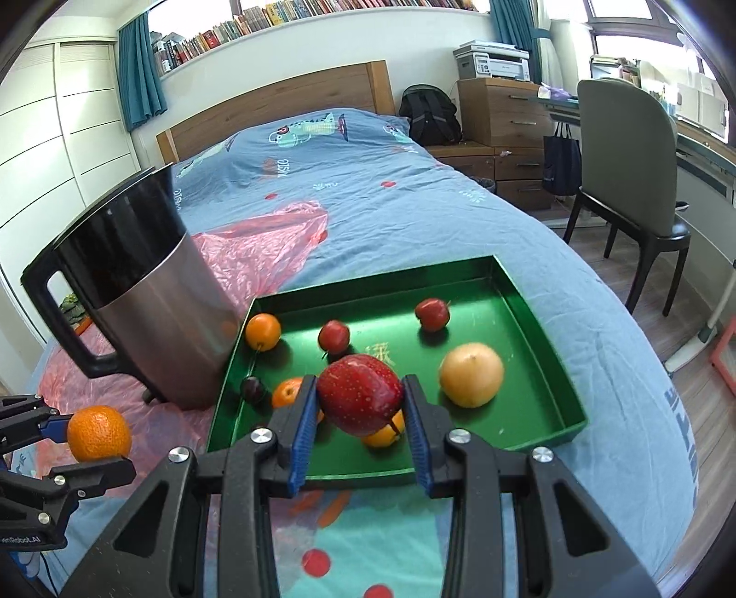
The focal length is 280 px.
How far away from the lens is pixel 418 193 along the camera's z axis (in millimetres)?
588

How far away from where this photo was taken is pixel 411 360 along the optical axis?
0.258 m

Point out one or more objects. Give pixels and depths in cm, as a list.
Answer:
- green tray (529, 337): 23.5 cm
- red apple (360, 394): 10.2 cm
- blue bedspread (414, 202): 54.4 cm

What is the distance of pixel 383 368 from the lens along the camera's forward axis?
111 mm

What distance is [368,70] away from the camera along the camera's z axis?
1.234 meters

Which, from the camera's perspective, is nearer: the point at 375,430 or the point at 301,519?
the point at 375,430

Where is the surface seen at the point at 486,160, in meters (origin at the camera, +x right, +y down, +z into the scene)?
(0.716, -0.833, 1.321)

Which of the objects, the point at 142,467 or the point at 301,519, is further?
the point at 142,467

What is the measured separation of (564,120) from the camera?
32.35 inches

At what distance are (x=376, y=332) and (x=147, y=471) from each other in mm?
291

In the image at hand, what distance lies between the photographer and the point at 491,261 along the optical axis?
0.303m

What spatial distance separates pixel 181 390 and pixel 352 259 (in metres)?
0.287

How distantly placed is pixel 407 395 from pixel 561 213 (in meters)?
1.948

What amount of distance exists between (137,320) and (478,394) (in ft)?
0.931

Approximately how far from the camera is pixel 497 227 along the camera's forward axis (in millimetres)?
410

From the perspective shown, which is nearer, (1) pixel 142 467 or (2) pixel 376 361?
(2) pixel 376 361

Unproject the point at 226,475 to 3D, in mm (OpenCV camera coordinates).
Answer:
(-36, 45, 60)

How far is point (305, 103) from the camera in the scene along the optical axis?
4.404 ft
